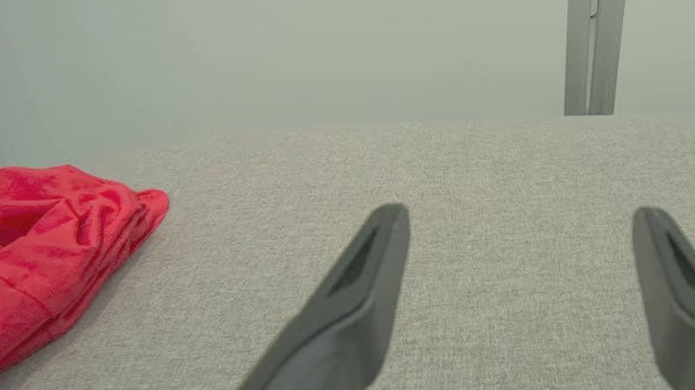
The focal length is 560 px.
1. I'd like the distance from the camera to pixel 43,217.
0.371 metres
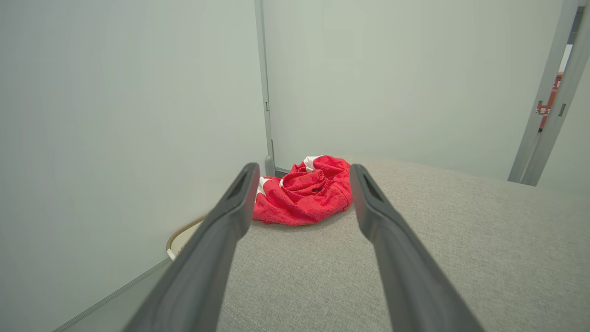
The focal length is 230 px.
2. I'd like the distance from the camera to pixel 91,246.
0.501 metres
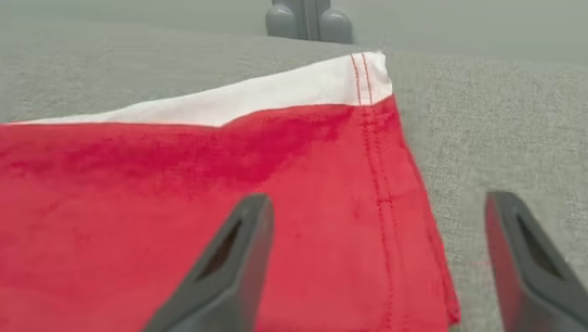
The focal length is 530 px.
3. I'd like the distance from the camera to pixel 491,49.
0.609 metres
